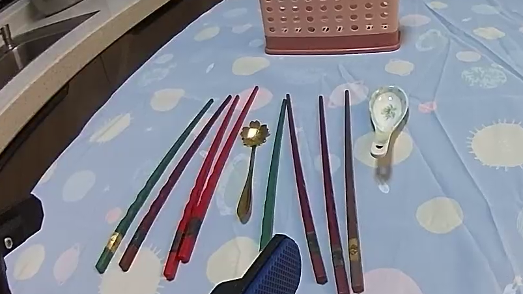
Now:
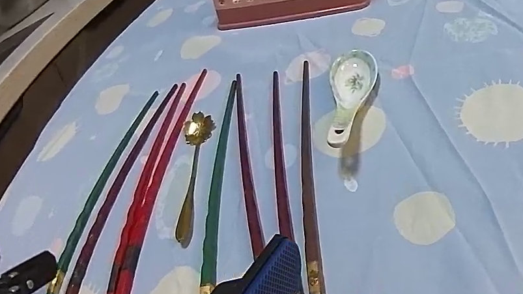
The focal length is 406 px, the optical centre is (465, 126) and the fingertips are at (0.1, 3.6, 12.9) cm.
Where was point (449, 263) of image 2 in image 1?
[457, 247]
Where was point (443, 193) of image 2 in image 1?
[455, 200]
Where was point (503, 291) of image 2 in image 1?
[495, 270]
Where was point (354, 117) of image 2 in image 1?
[389, 138]
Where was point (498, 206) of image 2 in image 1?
[496, 212]
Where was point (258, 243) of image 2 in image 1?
[308, 224]
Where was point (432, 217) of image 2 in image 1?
[446, 215]
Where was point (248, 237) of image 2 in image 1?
[301, 219]
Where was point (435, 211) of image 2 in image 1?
[448, 211]
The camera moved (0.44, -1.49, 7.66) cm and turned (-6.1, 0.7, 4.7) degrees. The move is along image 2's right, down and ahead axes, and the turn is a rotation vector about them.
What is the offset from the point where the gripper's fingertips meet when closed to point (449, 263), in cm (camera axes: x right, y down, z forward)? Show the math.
Same point in image 1: (457, 247)
Lens distortion: small
Without the rotation = (457, 247) rotated by (6.1, -0.7, -4.7) degrees = (460, 202)
Disparity in y = 202 - 263 = -61 px
Pixels from centre = 202 - 126 = 76 px
Depth = (focal length · move down - pixels from centre · move ahead) / disparity = (406 · (-1.49) - 76 · 7.66) / (-61) = (-604.94 - 582.16) / (-61) = -1187.1 / (-61) = 19.5 cm
Right of the camera ≈ -0.8 cm
Down from the camera ≈ 6.8 cm
Offset = (right, down, depth) - fingertips = (-0.8, 6.8, 19.5) - (0.1, 3.6, 12.9) = (-0.9, 3.2, 6.6) cm
Would the fingertips close on that exact spot? no
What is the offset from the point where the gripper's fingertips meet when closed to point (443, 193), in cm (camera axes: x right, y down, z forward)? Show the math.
Same point in image 1: (455, 200)
Lens distortion: small
Without the rotation = (455, 200) rotated by (6.1, -0.7, -4.7) degrees = (454, 157)
Disparity in y = 157 - 193 = -36 px
Pixels from centre = 157 - 126 = 31 px
Depth = (focal length · move down - pixels from centre · move ahead) / disparity = (406 · (-1.49) - 31 · 7.66) / (-36) = (-604.94 - 237.46) / (-36) = -842.4 / (-36) = 23.4 cm
Right of the camera = (x - centre x) · depth / focal length = (443 - 465) · 23.4 / 406 = -1.3 cm
Down from the camera = (y - centre y) · depth / focal length = (193 - 126) · 23.4 / 406 = 3.9 cm
Offset = (right, down, depth) - fingertips = (-1.3, 3.9, 23.4) - (0.1, 3.6, 12.9) = (-1.4, 0.3, 10.5) cm
Would the fingertips close on that exact spot? no
